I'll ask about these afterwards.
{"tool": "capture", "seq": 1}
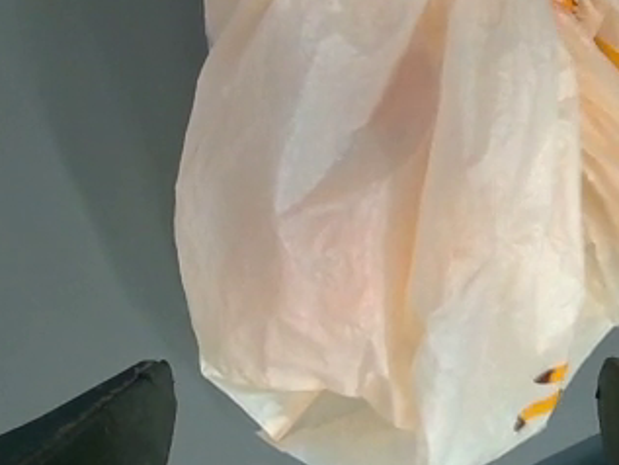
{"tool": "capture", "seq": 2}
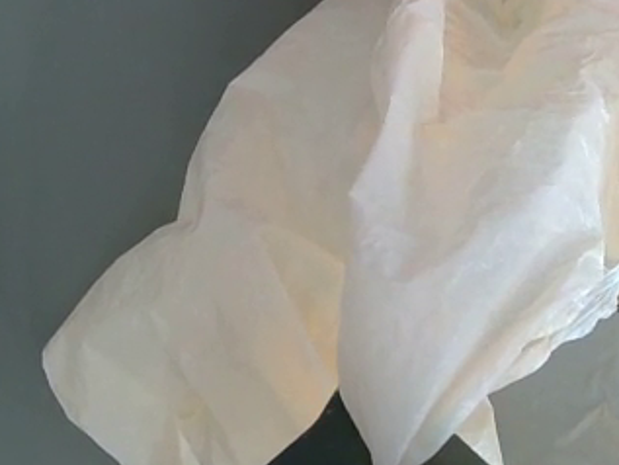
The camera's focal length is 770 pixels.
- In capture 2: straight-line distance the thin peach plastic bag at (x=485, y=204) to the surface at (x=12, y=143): 215 millimeters
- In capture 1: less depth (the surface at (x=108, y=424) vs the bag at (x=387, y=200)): the surface at (x=108, y=424)
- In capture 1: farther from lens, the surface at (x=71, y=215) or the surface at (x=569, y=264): the surface at (x=71, y=215)
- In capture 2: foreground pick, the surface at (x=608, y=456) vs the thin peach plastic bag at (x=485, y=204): the thin peach plastic bag at (x=485, y=204)
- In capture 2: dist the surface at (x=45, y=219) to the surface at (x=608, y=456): 236 millimeters
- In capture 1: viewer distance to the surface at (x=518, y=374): 232 millimeters
